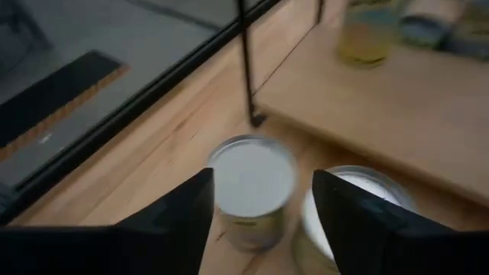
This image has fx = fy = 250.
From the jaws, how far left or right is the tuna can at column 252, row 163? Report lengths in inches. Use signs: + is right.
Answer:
-0.2
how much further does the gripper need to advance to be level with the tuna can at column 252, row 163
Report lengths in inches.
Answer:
2.8
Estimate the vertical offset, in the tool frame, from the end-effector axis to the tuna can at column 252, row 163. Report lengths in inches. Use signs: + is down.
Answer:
0.9
